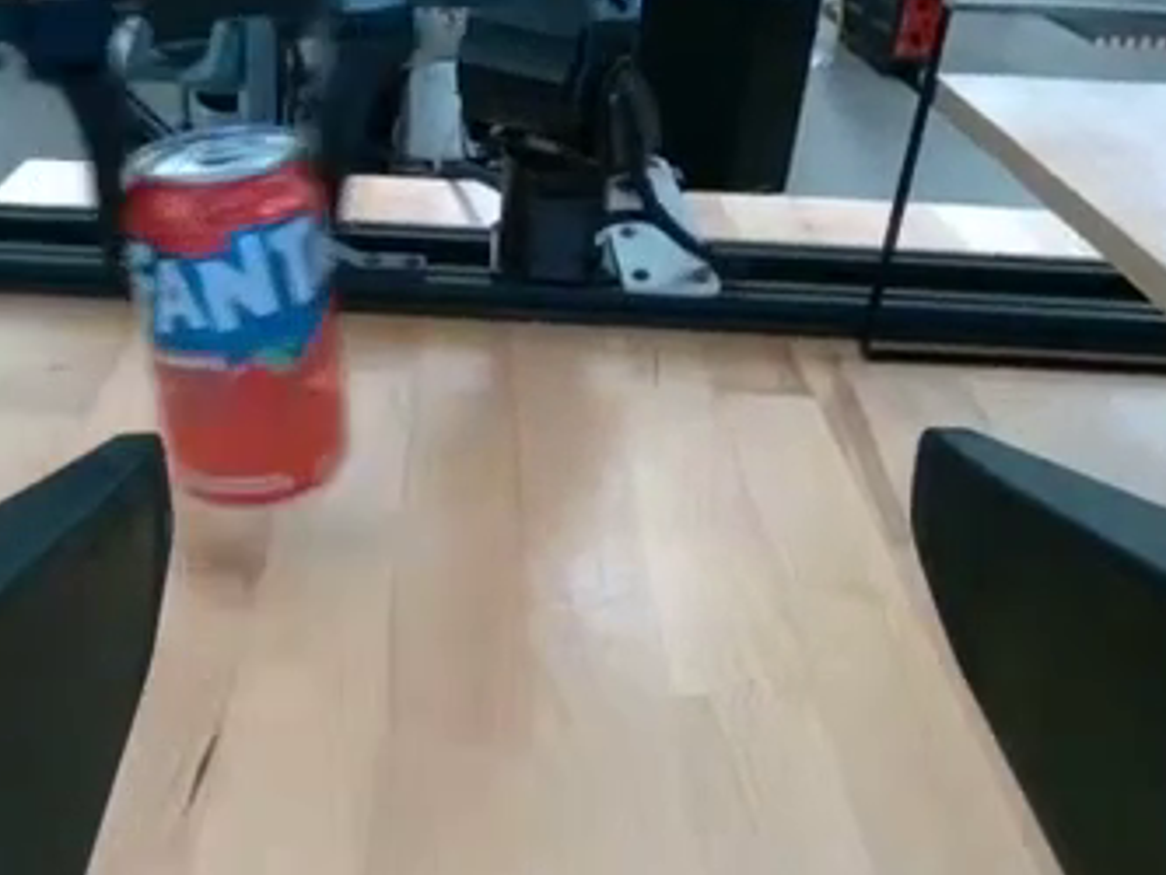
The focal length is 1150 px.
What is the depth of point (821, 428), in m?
0.503
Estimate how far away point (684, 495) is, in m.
0.458
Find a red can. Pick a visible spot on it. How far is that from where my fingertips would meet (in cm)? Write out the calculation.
Where the fingertips would meet: pixel (544, 492), depth ≈ 10.9 cm
Red can: pixel (229, 260), depth ≈ 34.8 cm
Forward = object depth - fingertip depth = 34.8 - 10.9 = 23.9 cm
Right of the fingertips ≈ -7.3 cm
Down from the fingertips ≈ -3.0 cm
Total distance = sqrt(forward^2 + right^2 + down^2) = sqrt(23.9^2 + (-7.3)^2 + (-3.0)^2) = 25.2 cm
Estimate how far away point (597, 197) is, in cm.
56.9
